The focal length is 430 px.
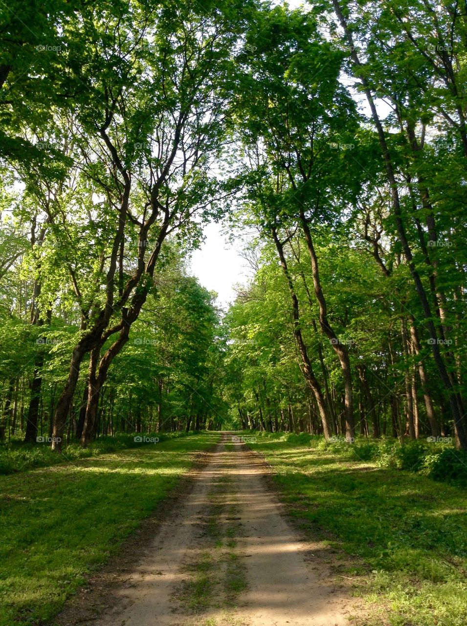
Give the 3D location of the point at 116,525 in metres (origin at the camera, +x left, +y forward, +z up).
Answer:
(2.21, 8.06, -3.99)

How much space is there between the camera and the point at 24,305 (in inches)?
1396

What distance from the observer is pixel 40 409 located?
1449 inches

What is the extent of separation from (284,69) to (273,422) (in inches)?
1695

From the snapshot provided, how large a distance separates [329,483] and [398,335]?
44.7 feet

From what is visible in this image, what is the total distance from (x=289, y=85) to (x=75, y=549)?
17.6m

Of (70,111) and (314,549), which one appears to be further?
(70,111)

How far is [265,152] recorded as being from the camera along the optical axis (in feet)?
71.5

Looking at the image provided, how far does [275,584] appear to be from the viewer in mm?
5391

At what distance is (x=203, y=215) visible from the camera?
20031 mm

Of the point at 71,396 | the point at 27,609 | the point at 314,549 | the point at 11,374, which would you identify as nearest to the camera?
the point at 27,609

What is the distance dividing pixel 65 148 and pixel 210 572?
63.2ft

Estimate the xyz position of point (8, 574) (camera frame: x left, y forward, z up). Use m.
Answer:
(2.91, 5.53, -3.38)

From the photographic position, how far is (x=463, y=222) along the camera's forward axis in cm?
1219

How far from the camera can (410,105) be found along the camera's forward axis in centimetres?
1323

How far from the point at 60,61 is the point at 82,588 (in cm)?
1301

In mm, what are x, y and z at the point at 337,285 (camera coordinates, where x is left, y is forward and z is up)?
(-5233, 21500, 1388)

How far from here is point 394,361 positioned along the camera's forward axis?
78.6 feet

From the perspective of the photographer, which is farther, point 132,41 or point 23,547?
point 132,41

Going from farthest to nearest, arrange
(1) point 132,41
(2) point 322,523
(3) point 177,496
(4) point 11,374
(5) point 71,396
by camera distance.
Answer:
1. (4) point 11,374
2. (5) point 71,396
3. (1) point 132,41
4. (3) point 177,496
5. (2) point 322,523

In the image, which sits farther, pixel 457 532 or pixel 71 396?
pixel 71 396

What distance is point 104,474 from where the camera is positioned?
44.2ft

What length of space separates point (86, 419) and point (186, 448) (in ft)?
23.1
